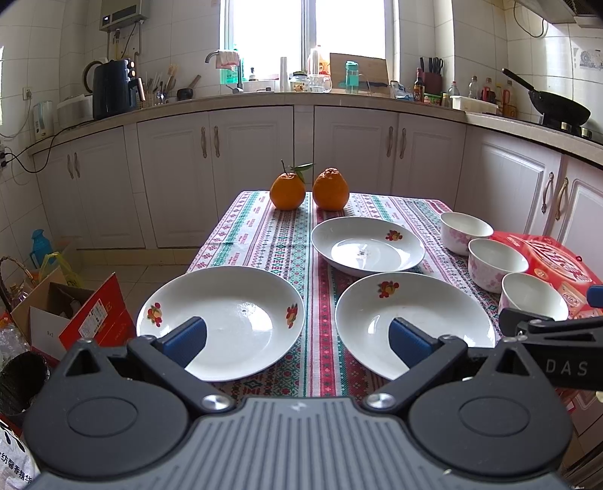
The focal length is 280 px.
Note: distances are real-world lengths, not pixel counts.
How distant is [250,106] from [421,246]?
98.7 centimetres

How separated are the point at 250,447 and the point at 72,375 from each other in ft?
0.212

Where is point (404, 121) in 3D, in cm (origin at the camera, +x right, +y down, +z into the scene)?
(48.2, -60.0, 111.2)

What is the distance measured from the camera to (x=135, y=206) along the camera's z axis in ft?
4.214

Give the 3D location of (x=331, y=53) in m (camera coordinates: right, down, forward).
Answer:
(0.189, -1.170, 1.337)

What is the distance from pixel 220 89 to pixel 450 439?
1.796 metres

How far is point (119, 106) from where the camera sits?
3.428ft

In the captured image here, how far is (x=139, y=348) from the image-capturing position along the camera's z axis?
0.081 meters

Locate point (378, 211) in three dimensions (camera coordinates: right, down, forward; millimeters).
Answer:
(187, -99, 638)

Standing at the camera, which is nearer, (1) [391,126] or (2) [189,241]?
(1) [391,126]

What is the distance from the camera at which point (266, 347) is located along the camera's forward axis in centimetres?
27.8

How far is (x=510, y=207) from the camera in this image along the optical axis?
86.6cm

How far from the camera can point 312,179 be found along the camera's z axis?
4.108 ft

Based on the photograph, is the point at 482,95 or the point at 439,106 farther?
the point at 482,95

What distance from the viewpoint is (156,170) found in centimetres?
119.7

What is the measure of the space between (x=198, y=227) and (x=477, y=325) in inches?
51.96

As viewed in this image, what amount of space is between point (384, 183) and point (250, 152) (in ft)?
2.103

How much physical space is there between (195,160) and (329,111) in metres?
0.643

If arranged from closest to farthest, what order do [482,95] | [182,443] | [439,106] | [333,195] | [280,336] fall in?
[182,443]
[280,336]
[333,195]
[439,106]
[482,95]

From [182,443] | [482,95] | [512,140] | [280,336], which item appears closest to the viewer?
[182,443]

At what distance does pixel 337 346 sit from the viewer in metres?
0.286

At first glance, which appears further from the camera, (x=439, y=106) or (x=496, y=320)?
(x=439, y=106)

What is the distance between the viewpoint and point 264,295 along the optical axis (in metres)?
0.337
